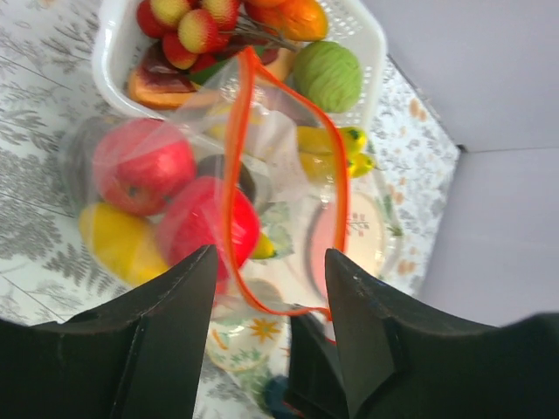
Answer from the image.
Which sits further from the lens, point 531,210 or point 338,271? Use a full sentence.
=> Measured from the camera, the farther of point 338,271 and point 531,210 is point 531,210.
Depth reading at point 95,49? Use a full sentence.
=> By my estimate, point 95,49 is 26.5 cm from the camera.
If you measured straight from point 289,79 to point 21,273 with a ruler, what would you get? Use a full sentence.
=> A straight line from point 289,79 to point 21,273 would be 39.6 cm long.
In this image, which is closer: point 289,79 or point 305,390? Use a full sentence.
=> For point 289,79 versus point 305,390, closer to the camera is point 305,390.
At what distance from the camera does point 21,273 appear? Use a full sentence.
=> Along the camera's viewing axis, point 21,273 is 33.1 cm out.
